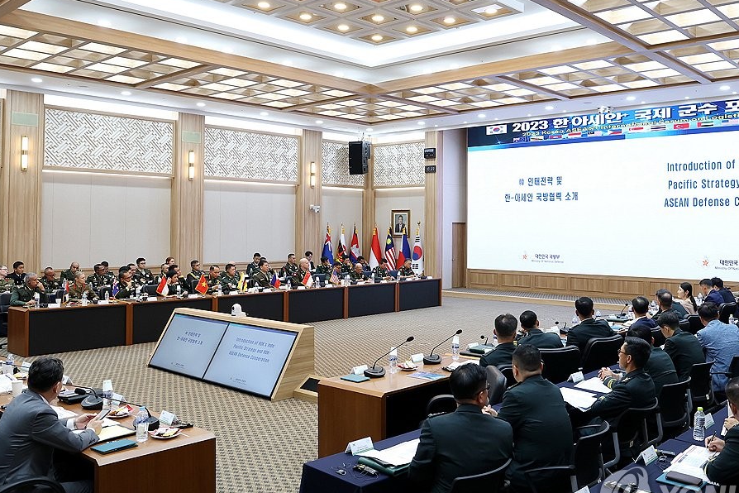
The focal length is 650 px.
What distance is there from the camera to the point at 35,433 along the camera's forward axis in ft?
10.9

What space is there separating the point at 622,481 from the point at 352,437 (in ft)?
7.40

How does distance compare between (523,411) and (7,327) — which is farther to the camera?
(7,327)

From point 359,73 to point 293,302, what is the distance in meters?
4.62

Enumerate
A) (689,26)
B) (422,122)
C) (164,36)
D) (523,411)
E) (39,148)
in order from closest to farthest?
(523,411) → (689,26) → (164,36) → (39,148) → (422,122)

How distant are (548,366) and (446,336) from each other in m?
5.57

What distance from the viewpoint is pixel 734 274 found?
13169 millimetres

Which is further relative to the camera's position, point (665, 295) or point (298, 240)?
point (298, 240)

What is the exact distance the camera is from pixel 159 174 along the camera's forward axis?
1485 centimetres

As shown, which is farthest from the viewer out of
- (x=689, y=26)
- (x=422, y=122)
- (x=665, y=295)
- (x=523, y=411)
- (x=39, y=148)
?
(x=422, y=122)

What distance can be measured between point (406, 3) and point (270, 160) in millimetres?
8562

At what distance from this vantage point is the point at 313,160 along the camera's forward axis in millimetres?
17561

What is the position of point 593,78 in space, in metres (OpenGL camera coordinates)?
(4.01, 2.99, -11.28)

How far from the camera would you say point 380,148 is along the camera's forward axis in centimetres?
1911

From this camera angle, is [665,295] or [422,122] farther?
[422,122]

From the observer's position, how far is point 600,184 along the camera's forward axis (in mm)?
15070

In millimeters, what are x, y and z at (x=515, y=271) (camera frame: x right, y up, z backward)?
(3820, -658, -16882)

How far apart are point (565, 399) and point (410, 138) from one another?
14.6m

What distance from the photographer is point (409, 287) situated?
571 inches

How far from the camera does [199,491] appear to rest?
3.65 meters

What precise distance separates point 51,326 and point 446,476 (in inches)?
312

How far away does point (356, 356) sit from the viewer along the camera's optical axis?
30.0 ft

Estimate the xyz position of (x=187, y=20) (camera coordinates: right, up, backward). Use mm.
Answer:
(-2646, 3296, -9541)
